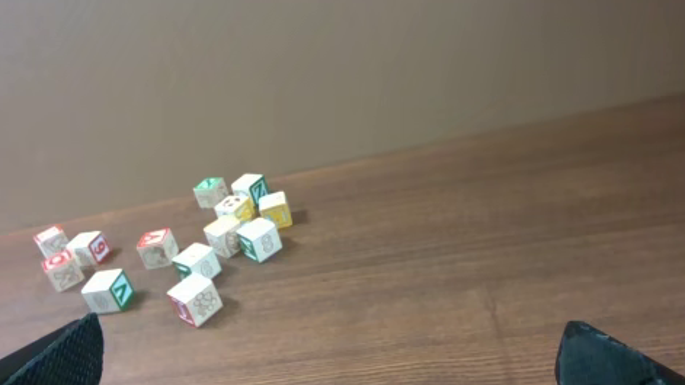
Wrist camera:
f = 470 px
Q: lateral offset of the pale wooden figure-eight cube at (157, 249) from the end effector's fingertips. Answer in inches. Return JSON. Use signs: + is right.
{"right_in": -7.2}

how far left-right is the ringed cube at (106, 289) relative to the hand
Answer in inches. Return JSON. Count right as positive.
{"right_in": -8.2}

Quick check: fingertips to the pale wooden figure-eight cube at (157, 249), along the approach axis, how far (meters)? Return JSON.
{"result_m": 0.343}

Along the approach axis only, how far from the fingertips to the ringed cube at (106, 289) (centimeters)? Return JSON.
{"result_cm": 27.8}

